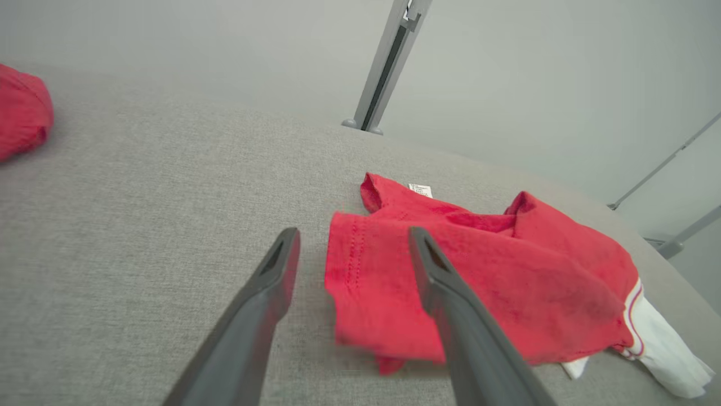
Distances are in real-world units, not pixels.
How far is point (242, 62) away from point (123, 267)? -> 23.5 inches
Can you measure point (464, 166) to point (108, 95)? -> 18.3 inches
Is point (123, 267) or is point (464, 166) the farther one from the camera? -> point (464, 166)
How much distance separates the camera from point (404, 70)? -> 25.9 inches
